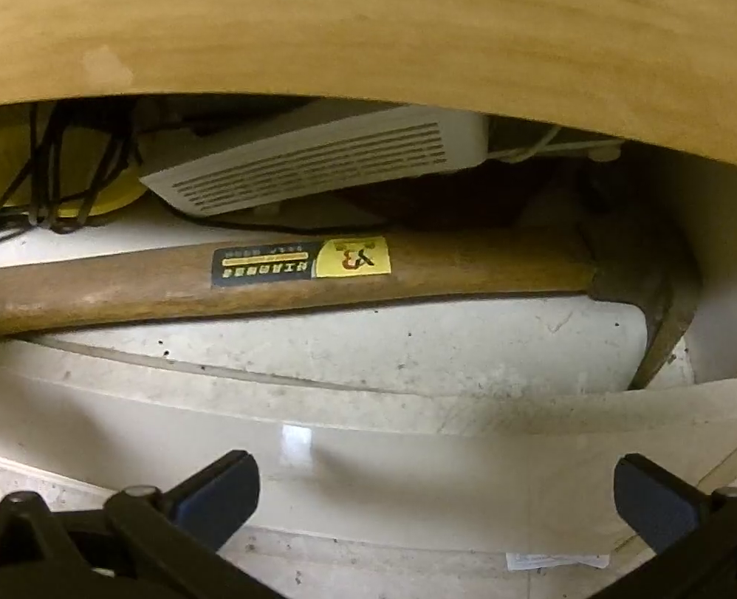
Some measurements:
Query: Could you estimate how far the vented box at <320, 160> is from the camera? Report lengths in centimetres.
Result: That's 20.4 centimetres.
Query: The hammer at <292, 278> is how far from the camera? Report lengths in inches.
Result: It's about 7.6 inches away.
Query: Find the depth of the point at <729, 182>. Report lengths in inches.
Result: Its depth is about 6.7 inches.
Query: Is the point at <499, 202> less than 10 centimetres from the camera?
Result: no
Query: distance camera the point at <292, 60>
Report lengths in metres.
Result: Its depth is about 0.090 metres.
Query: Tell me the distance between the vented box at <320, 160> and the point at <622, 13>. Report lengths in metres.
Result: roughly 0.144 metres
